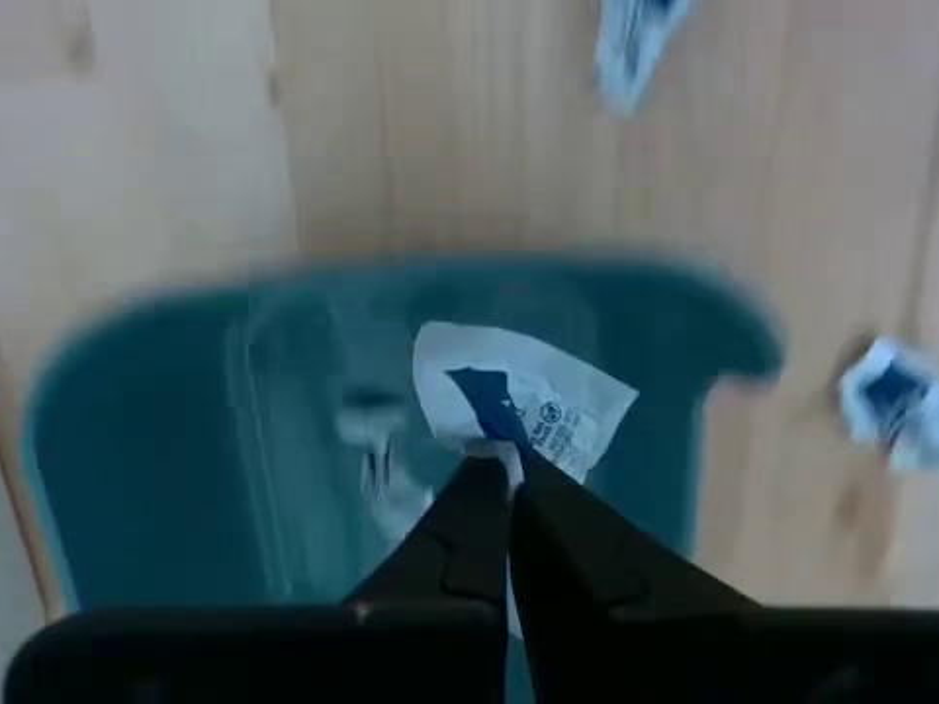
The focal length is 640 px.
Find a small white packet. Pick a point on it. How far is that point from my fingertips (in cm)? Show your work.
Where the fingertips would meet: pixel (500, 469), depth ~ 11.0 cm
Small white packet: pixel (908, 403), depth ~ 20.6 cm
Ahead = object depth - fingertip depth = 20.6 - 11.0 = 9.6 cm
Right of the fingertips ~ 14.3 cm
Down from the fingertips ~ -0.4 cm
Straight-line distance = sqrt(ahead**2 + right**2 + down**2) = sqrt(9.6**2 + 14.3**2 + (-0.4)**2) = 17.2 cm
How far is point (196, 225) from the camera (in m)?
0.189
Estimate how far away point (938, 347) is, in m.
0.203
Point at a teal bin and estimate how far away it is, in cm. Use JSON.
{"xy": [190, 466], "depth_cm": 16.7}
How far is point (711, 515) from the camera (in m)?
0.221
